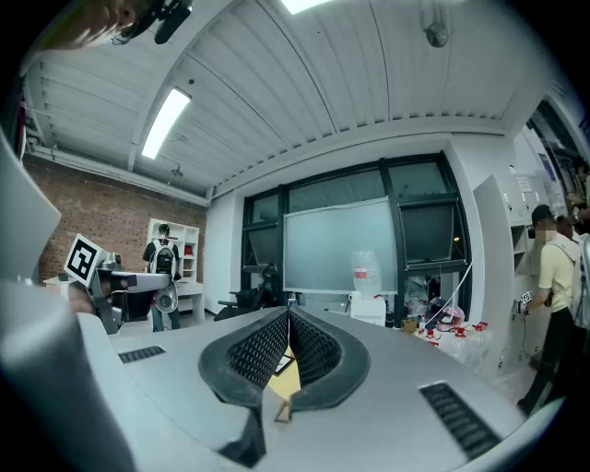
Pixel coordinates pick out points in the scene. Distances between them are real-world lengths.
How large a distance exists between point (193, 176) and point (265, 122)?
1.876 meters

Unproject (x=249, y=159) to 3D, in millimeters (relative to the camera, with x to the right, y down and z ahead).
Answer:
(-737, -1301, 2080)

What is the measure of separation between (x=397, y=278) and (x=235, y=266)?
2548 millimetres

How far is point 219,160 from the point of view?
200.0 centimetres

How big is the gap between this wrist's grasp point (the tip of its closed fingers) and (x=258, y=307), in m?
1.891

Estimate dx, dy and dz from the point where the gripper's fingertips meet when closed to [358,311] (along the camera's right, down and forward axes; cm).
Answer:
(56.5, 58.0, 96.7)

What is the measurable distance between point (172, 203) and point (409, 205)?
4061 millimetres

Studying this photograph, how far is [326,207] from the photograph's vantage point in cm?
200.3

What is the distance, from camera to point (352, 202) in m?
1.912

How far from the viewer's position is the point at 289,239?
7.390 feet

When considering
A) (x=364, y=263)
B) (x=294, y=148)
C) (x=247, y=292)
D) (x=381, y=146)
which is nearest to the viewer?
(x=364, y=263)

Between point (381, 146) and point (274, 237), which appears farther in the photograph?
point (274, 237)

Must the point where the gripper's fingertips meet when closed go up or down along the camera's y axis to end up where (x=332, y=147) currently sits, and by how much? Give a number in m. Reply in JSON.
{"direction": "up", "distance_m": 1.253}

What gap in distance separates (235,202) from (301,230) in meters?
1.441

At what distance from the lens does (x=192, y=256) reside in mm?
2494

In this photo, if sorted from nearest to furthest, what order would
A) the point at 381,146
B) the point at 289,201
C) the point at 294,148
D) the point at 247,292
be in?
the point at 381,146, the point at 294,148, the point at 247,292, the point at 289,201

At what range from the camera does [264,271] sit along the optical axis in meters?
1.786

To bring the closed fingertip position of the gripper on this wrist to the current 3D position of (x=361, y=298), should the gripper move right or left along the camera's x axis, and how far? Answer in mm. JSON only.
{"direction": "right", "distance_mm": 604}

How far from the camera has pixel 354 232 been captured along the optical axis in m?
1.780

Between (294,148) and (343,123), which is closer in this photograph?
(343,123)

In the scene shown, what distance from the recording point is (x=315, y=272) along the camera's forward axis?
6.472 ft

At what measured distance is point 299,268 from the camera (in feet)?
6.909

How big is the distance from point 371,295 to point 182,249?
3143 millimetres

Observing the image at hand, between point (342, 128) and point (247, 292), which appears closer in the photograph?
point (342, 128)

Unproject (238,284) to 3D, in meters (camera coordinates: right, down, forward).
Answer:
(-1.057, 0.876, 2.488)

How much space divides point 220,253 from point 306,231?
1.734 metres

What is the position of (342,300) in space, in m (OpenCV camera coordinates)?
(0.700, 0.904, 1.860)
